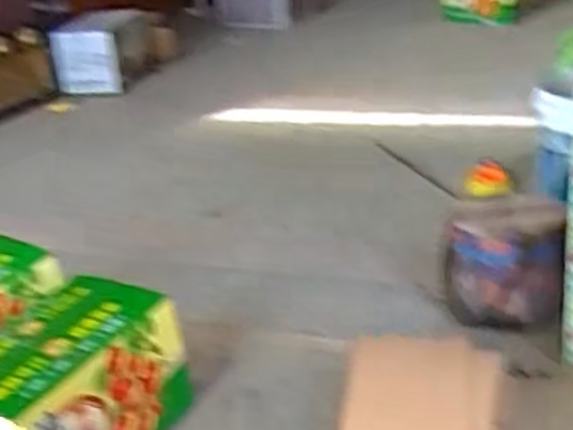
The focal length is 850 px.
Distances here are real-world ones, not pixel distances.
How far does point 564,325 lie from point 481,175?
729 millimetres

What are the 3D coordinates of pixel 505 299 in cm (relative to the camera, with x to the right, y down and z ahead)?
(41.9, 16.2, 160.1)

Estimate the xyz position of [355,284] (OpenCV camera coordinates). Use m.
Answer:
(0.155, 0.158, 1.897)

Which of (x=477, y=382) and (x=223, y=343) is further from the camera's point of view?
(x=223, y=343)

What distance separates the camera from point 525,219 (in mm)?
1650

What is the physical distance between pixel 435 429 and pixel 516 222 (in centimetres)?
49.9

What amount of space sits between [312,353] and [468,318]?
12.71 inches

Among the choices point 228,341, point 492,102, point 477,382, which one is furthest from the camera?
point 492,102

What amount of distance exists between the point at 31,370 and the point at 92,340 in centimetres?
11.0

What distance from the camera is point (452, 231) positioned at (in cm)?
167.5

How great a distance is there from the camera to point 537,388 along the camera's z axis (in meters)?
1.48

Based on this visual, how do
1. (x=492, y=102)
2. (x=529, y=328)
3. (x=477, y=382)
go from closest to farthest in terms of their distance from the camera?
(x=477, y=382), (x=529, y=328), (x=492, y=102)

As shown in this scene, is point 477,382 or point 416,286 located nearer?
point 477,382

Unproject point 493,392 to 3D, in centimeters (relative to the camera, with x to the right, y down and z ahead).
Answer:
(35.3, 30.3, 141.9)

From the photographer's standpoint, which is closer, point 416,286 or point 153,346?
point 153,346

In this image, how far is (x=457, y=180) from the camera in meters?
2.26

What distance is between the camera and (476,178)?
220.1cm

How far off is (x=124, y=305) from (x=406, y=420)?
527 millimetres

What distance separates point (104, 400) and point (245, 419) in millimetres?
265

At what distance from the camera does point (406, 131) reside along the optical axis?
259.5 cm

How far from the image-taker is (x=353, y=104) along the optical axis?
285.8 centimetres

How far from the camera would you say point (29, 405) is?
1.33 m

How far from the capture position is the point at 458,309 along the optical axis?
5.574 ft
